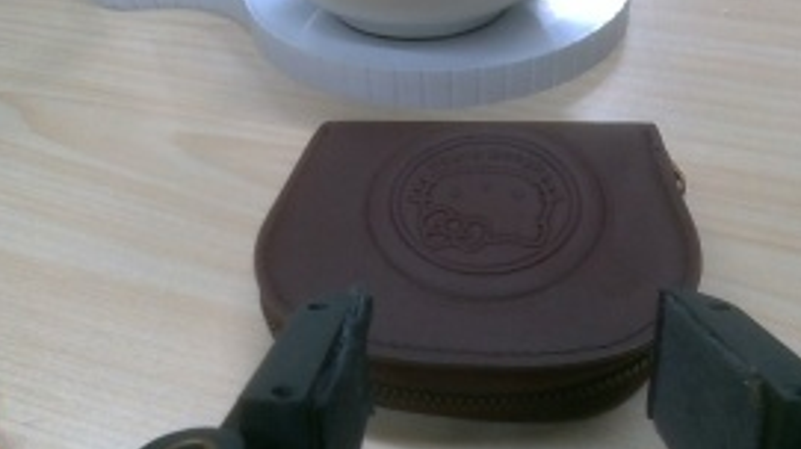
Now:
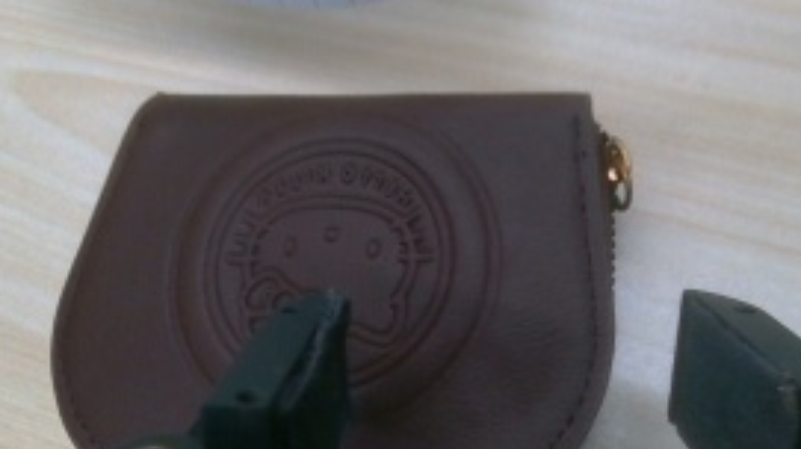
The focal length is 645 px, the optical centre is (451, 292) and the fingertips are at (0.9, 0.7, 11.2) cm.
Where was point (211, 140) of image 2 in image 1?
[384, 138]
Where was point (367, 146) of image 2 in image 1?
[506, 141]
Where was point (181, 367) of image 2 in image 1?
[373, 262]
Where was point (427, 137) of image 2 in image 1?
[548, 138]
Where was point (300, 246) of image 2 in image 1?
[462, 193]
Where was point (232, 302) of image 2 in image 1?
[412, 223]
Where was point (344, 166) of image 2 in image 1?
[491, 151]
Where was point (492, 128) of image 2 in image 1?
[586, 139]
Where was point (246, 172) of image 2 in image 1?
[415, 153]
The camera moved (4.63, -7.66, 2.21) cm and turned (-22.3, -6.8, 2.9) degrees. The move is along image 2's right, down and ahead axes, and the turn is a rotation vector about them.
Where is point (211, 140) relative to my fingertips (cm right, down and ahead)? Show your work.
In image 1: (384, 138)
Lens distortion: small
With the camera's turn undone = (384, 138) rotated by (22.3, 6.8, -2.9) degrees = (440, -167)
Disparity in y = -167 − 140 = -307 px
Pixels from centre = -167 − 292 = -459 px
Depth = (focal length × move down − pixels from centre × move ahead) ÷ disparity = (645 × (-7.66) − (-459) × 2.21) ÷ (-307) = (-4940.7 − (-1014.39)) ÷ (-307) = -3926.31 ÷ (-307) = 12.8 cm
Right of the camera = (x − centre x) × depth ÷ focal length = (211 − 451) × 12.8 ÷ 645 = -4.8 cm
Down from the camera = (y − centre y) × depth ÷ focal length = (140 − 292) × 12.8 ÷ 645 = -3.0 cm
From the fingertips = (right, down, depth) − fingertips = (-4.8, -3.0, 12.8) − (0.9, 0.7, 11.2) = (-5.7, -3.7, 1.6) cm
Would the fingertips close on that exact spot? no
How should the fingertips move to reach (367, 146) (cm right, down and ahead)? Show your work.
In image 1: (506, 141)
Lens distortion: small
With the camera's turn undone = (506, 141) rotated by (22.3, 6.8, -2.9) degrees = (587, -180)
Disparity in y = -180 − 146 = -326 px
Pixels from centre = -180 − 292 = -472 px
Depth = (focal length × move down − pixels from centre × move ahead) ÷ disparity = (645 × (-7.66) − (-472) × 2.21) ÷ (-326) = (-4940.7 − (-1043.12)) ÷ (-326) = -3897.58 ÷ (-326) = 12.0 cm
Right of the camera = (x − centre x) × depth ÷ focal length = (367 − 451) × 12.0 ÷ 645 = -1.6 cm
Down from the camera = (y − centre y) × depth ÷ focal length = (146 − 292) × 12.0 ÷ 645 = -2.7 cm
From the fingertips = (right, down, depth) − fingertips = (-1.6, -2.7, 12.0) − (0.9, 0.7, 11.2) = (-2.5, -3.4, 0.8) cm
Would the fingertips close on that exact spot? no
